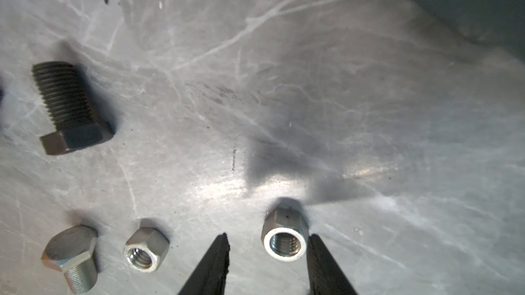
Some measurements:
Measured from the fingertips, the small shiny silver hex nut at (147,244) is 8.3 centimeters away.
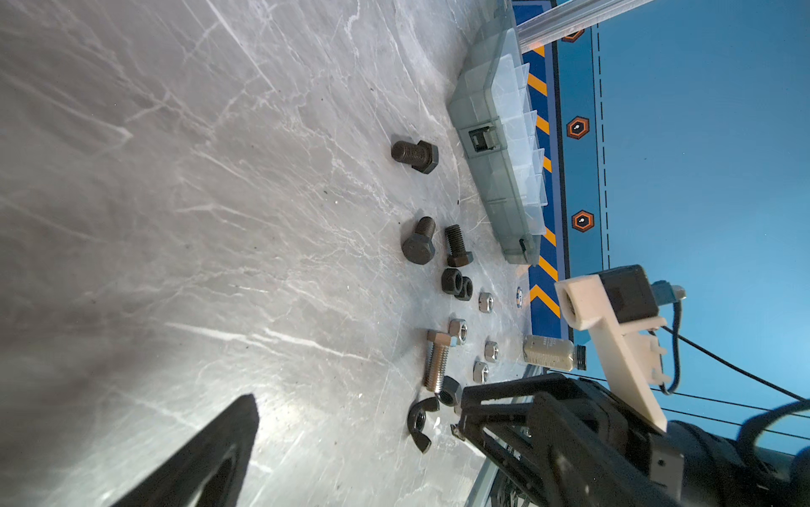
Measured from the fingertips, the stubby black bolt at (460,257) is 21.7 centimeters away.
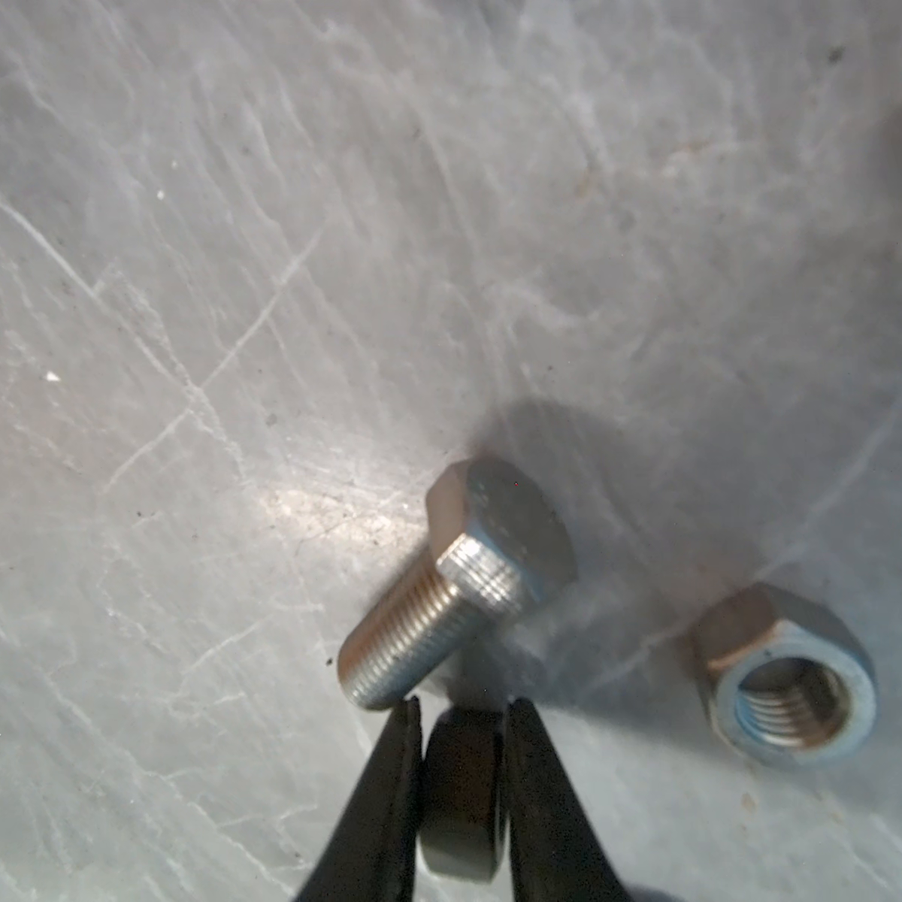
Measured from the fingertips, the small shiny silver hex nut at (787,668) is 5.8 centimeters away.
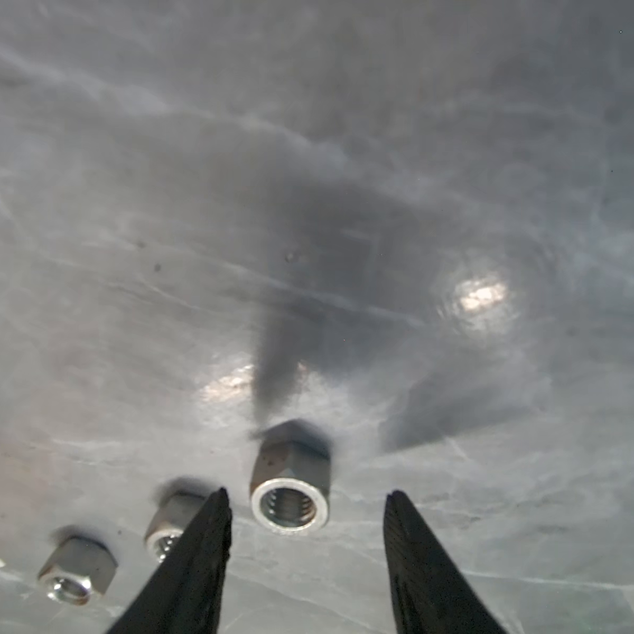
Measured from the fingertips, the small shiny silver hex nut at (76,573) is 10.7 centimeters away.
